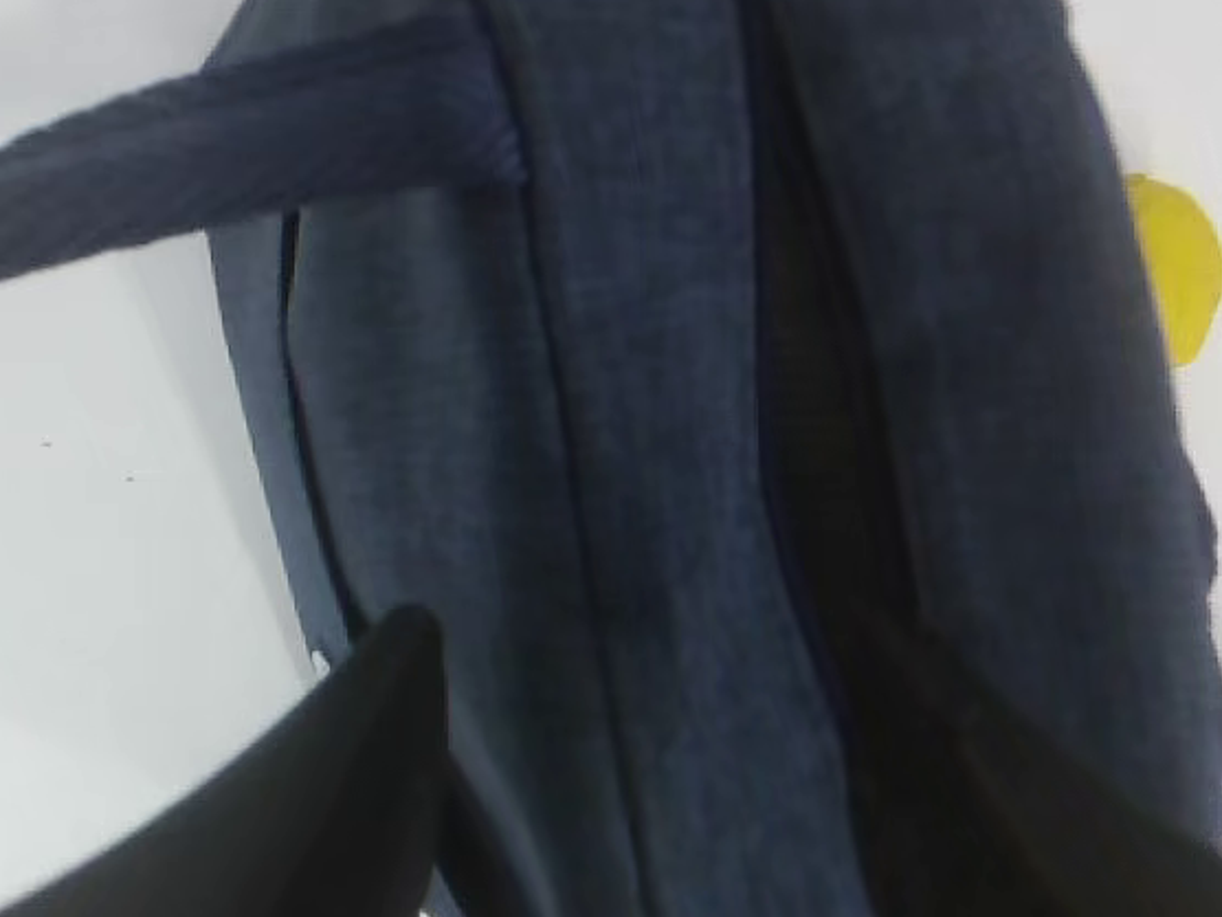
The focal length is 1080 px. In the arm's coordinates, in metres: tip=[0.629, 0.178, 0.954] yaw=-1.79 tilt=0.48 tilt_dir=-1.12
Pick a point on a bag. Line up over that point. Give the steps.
Bag: at (856, 709)
Where the gripper would land: (377, 478)
Gap right in the picture ≈ 0.016 m
Gap up in the picture ≈ 0.003 m
Picture right, in the arm's axes = (cos(yaw), sin(yaw)) = (cos(-1.79), sin(-1.79)) = (-0.217, -0.976)
Picture up, in the arm's axes = (-sin(yaw), cos(yaw)) = (0.976, -0.217)
Move = gap right × picture right + gap up × picture up = 0.016 × (-0.217, -0.976) + 0.003 × (0.976, -0.217) = (-0.001, -0.016) m
New position = tip + move = (0.629, 0.178) + (-0.001, -0.016) = (0.628, 0.162) m
Distance to move = √((-0.001)² + (-0.016)²) = 0.016 m
Lined up before the move (within 0.02 m)? 0.016 < 0.02, so yes
